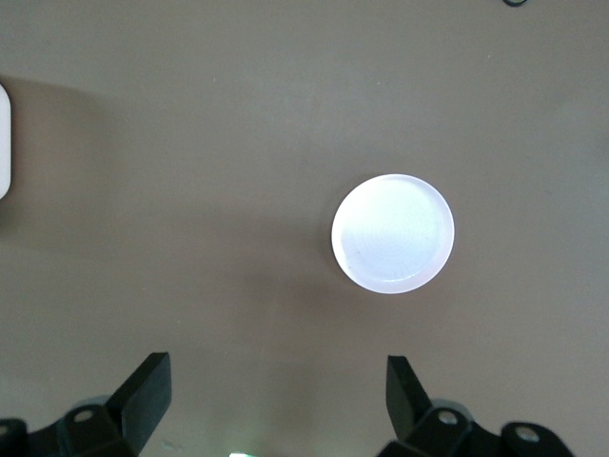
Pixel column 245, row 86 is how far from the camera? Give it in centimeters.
It's roughly 54.2 cm from the lens.

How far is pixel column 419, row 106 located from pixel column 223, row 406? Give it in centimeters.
It comes to 58.7 cm.

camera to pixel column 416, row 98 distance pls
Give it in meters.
It's 0.538 m away.

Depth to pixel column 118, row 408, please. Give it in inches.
Somewhere near 4.5 in.

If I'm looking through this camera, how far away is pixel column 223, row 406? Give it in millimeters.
That's 637 mm.

